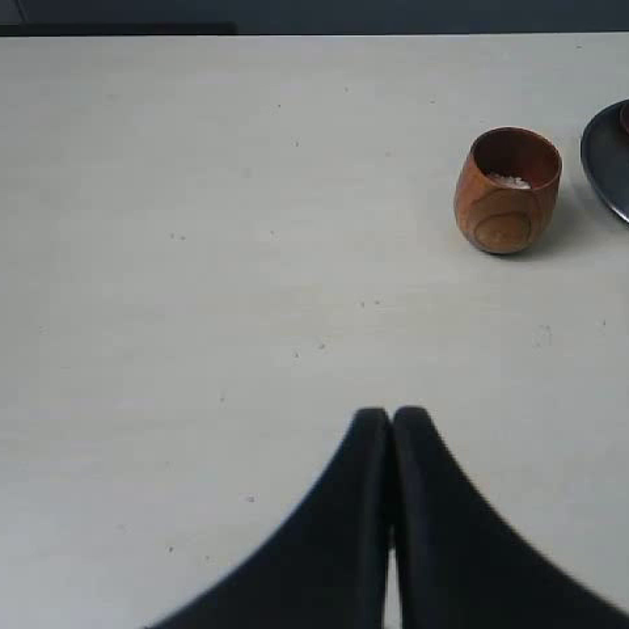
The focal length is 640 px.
<question>With pixel x increasing to the right, is the image centre's x minus the cup's x-coordinate positive or negative?</question>
<answer>Negative</answer>
<question>Of the two sideways gaps around the cup, is the gap to the left border the larger one?</question>
<answer>Yes</answer>
